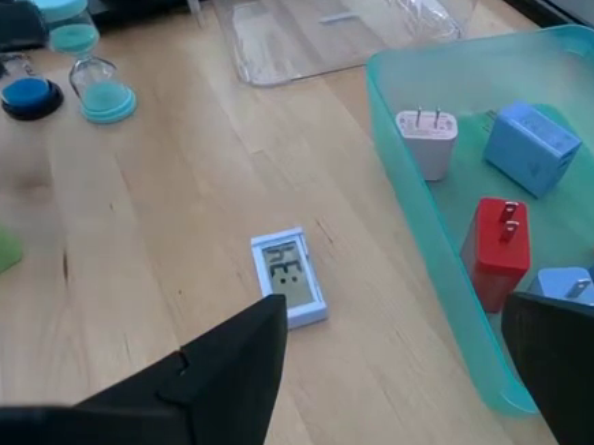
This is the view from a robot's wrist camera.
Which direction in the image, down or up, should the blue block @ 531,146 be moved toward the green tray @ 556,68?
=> up
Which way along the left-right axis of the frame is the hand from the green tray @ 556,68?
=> left
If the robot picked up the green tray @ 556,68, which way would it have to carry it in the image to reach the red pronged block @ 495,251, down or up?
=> down
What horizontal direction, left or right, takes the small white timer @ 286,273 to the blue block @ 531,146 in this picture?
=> right
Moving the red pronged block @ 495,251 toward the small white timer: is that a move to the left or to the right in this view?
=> left
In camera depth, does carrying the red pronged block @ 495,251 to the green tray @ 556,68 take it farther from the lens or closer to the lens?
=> farther
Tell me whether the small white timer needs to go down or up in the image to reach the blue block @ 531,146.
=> up
